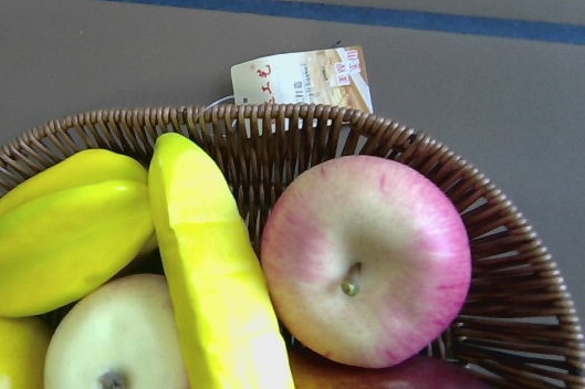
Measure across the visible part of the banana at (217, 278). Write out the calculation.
Physical span ~ 3.6 cm
Edges: (169, 290), (260, 269)
Span in the image = sqrt((260 - 169)**2 + (290 - 269)**2) = 93 px
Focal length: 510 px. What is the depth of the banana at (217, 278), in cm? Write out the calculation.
Distance from the camera = focal length * physical span / span in the image = 510 * 3.6 / 93 = 19.7 cm
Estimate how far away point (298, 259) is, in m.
0.190
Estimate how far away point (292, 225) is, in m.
0.194
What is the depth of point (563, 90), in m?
0.253
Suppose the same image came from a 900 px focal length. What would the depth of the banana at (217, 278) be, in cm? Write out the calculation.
Distance from the camera = focal length * physical span / span in the image = 900 * 3.6 / 93 = 34.8 cm
